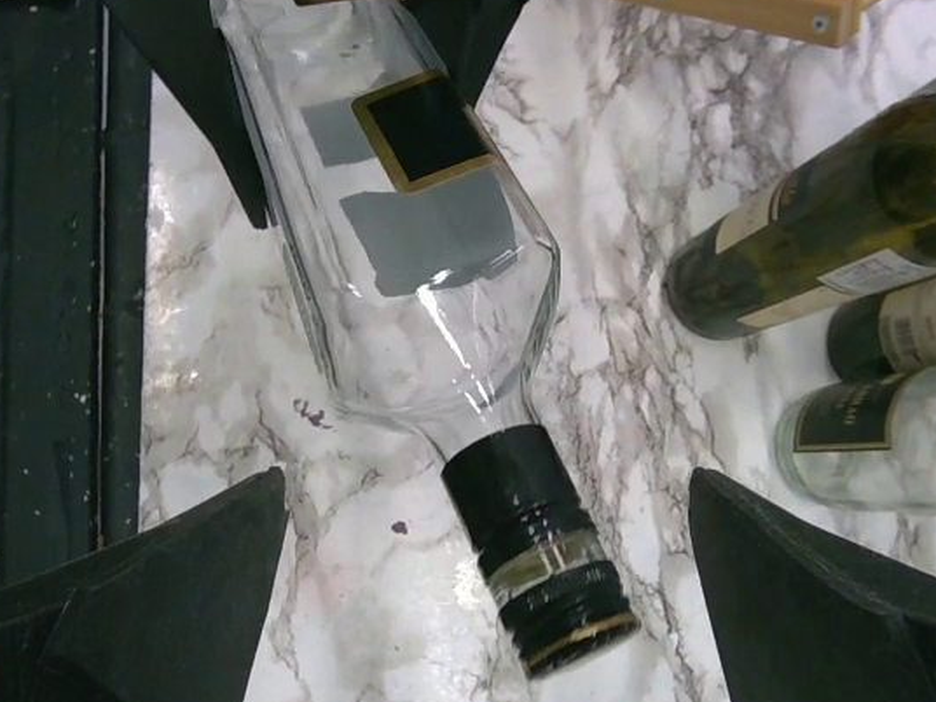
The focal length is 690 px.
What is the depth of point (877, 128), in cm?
28.4
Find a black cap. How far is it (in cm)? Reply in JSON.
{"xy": [512, 489], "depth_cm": 15.3}
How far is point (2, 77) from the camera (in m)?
0.372
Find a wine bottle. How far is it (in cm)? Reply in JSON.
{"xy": [931, 182], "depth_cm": 26.6}
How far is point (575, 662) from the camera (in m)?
0.145
